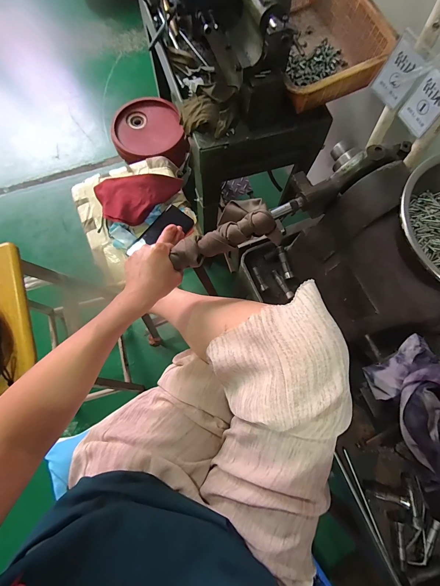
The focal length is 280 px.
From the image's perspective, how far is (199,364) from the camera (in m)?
0.425

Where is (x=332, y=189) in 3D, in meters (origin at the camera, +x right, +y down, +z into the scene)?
(0.169, -0.156, 0.421)

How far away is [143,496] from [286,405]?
0.639 ft

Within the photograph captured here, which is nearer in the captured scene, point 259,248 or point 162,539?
point 162,539

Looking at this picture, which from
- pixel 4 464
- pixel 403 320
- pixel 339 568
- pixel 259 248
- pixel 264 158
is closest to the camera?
pixel 4 464

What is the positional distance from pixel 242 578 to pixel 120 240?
0.598 metres

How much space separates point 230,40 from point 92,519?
89.1 cm

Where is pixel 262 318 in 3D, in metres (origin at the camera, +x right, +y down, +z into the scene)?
(0.053, 0.031, 0.348)

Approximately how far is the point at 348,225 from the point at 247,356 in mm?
254

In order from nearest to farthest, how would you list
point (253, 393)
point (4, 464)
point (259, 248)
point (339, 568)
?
1. point (4, 464)
2. point (253, 393)
3. point (259, 248)
4. point (339, 568)

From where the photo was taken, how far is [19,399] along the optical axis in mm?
276

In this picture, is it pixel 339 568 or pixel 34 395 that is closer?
pixel 34 395

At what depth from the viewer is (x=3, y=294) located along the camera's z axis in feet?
1.887

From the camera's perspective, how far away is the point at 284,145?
2.515 feet

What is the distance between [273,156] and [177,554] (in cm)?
86.6

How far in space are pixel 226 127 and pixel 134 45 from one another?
1645mm

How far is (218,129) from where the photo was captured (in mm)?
688

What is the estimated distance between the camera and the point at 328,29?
79.9cm

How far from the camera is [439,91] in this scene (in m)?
0.433

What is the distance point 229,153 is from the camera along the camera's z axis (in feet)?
2.411

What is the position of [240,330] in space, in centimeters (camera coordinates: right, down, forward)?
(2.7, 5.0, 36.9)

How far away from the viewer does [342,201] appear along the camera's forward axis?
41.1 centimetres

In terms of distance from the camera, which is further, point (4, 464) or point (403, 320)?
point (403, 320)
